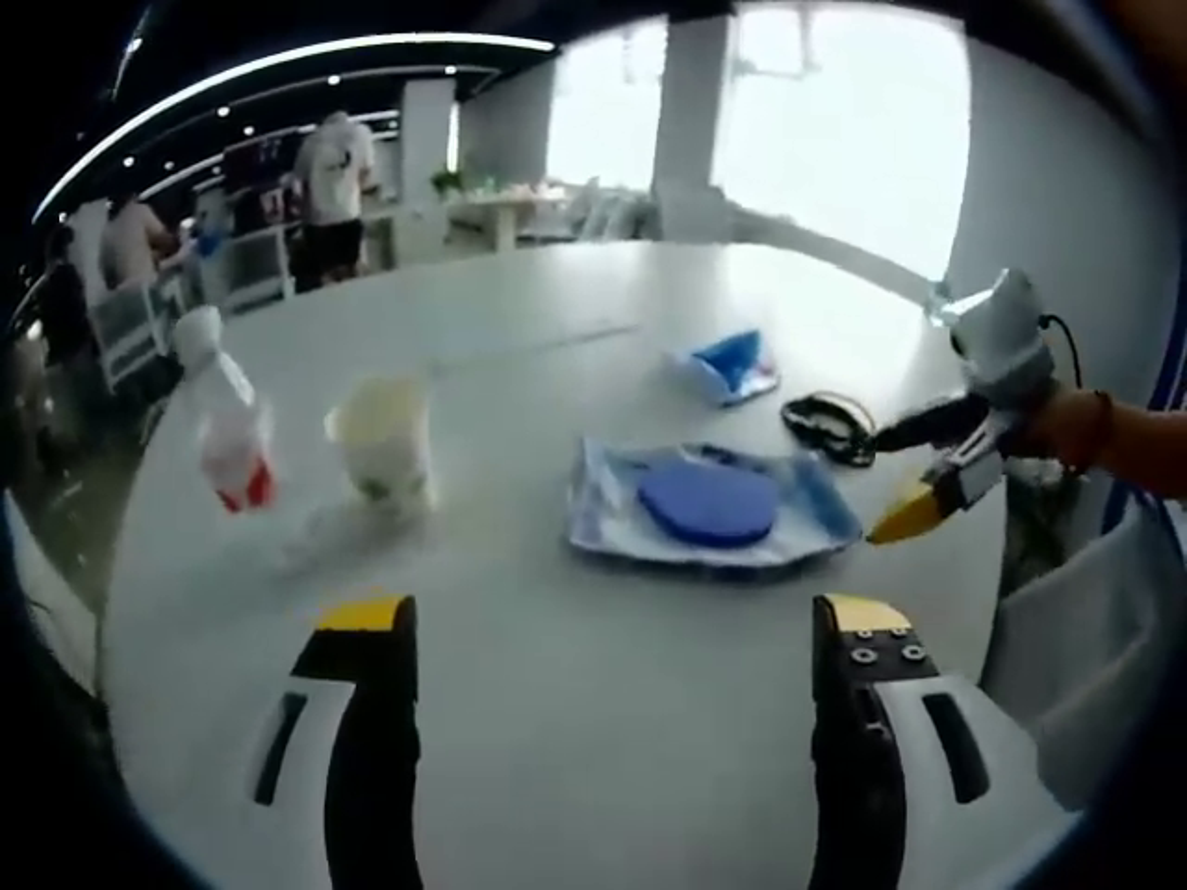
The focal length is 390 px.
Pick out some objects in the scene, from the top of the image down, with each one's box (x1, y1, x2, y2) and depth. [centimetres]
green potted plant: [430, 169, 464, 200], 267.7 cm
white chair: [655, 184, 731, 245], 138.6 cm
white chair: [601, 197, 644, 241], 219.8 cm
white chair: [393, 204, 449, 267], 241.0 cm
blue crumpled wrapper: [677, 328, 781, 406], 44.7 cm
white paper cup: [325, 378, 432, 517], 23.1 cm
blue crumpled wrapper: [568, 439, 862, 569], 25.6 cm
blue oval object: [638, 460, 779, 549], 26.7 cm

